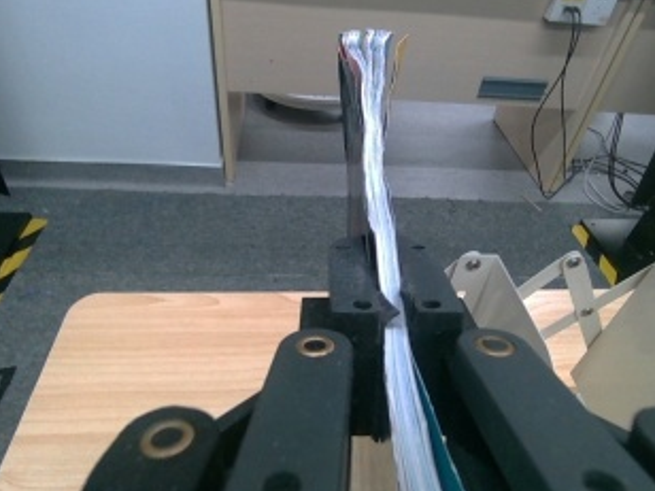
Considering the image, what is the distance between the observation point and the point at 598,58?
4.587 ft

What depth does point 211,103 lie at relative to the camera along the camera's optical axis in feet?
4.639

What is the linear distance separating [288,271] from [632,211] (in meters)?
1.307

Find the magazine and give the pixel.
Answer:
(371,151)

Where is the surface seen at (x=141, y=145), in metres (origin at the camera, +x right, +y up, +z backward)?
(-0.609, 0.327, -1.508)

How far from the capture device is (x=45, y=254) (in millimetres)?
1329

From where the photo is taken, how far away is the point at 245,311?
1.386ft

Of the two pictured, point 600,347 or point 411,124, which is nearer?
point 600,347

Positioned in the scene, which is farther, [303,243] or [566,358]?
[303,243]

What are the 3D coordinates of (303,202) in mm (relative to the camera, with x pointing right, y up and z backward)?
(-83, 144, -1572)

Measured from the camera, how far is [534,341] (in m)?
0.237

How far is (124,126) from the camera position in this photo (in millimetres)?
1457

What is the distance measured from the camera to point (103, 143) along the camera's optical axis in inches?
58.82

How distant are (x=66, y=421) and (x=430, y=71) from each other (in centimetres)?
135.3

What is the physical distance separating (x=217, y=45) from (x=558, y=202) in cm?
129.8

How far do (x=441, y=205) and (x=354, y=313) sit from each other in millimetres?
1603

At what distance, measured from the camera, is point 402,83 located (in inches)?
56.19

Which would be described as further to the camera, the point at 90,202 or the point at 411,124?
the point at 411,124
